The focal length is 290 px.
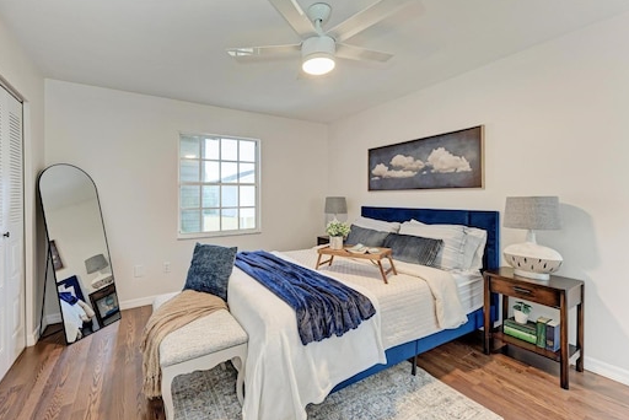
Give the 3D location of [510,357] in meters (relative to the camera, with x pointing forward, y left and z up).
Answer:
(2.57, -1.53, -1.16)

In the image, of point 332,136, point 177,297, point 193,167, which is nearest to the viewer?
point 177,297

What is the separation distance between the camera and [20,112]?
2204 millimetres

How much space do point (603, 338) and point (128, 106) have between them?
4770 mm

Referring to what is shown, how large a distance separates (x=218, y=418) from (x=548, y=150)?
310cm

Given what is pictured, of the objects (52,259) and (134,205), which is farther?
(134,205)

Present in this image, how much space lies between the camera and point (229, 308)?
2.10 metres

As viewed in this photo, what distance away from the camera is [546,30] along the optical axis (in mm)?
2286

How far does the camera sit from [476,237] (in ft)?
9.17

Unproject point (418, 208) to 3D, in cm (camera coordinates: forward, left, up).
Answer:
(349, -115, 4)

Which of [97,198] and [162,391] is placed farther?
[97,198]

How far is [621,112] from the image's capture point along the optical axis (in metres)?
2.22

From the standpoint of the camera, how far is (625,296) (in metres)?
2.28

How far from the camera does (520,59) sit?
8.62 ft

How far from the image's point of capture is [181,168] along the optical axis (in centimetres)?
360

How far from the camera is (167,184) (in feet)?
11.4

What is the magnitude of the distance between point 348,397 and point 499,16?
108 inches

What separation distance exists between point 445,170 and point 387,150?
815mm

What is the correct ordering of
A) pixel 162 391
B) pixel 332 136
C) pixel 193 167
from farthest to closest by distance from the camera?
1. pixel 332 136
2. pixel 193 167
3. pixel 162 391

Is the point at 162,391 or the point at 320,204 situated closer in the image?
the point at 162,391

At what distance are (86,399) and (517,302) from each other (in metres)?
3.30

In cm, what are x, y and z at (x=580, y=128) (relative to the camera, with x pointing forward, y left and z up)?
(239, -198, 63)

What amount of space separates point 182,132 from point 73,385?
8.84 feet
